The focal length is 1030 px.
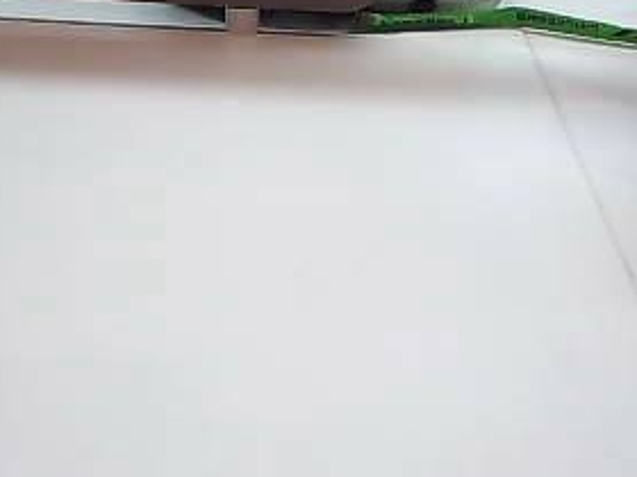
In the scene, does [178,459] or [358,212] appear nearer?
[178,459]

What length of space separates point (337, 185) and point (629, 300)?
0.502 ft

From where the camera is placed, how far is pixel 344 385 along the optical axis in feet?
1.250

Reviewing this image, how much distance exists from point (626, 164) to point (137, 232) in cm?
26.3

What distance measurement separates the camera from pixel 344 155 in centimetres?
54.8

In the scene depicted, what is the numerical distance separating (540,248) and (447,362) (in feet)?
0.340

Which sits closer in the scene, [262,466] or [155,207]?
[262,466]

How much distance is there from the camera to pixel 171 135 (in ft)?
1.838

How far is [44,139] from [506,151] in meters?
0.249

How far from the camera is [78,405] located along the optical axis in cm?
36.3

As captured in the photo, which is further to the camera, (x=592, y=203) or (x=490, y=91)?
(x=490, y=91)

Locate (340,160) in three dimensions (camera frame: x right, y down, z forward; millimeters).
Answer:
(11, -41, 542)

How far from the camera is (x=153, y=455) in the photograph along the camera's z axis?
0.343 metres

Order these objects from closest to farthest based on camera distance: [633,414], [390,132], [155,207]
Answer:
[633,414] → [155,207] → [390,132]

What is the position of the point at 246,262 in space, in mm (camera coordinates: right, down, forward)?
(-31, 10, 449)

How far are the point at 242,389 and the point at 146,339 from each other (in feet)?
0.156

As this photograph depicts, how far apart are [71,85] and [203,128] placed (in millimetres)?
102

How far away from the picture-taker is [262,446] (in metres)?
0.349

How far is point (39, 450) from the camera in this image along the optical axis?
34.3 centimetres

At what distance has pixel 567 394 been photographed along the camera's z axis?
1.255ft

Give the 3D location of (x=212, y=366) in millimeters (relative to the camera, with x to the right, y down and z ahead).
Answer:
(-39, 48, 386)

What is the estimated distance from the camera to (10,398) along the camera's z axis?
1.196 feet

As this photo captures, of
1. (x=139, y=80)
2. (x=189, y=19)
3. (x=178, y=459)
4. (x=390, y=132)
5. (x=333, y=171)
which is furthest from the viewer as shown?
(x=189, y=19)
